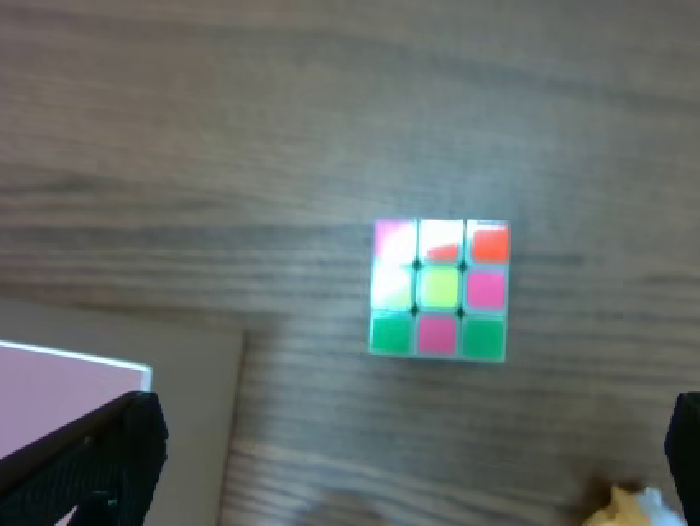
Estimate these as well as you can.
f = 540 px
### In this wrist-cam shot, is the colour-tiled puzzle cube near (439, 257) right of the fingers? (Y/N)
Y

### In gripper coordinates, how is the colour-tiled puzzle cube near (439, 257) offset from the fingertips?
1.2 centimetres to the right, 2.9 centimetres down and 11.9 centimetres forward

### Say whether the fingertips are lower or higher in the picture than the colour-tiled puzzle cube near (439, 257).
lower

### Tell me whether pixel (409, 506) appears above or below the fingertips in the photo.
below

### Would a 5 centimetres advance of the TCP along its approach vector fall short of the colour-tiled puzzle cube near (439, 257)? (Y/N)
Y

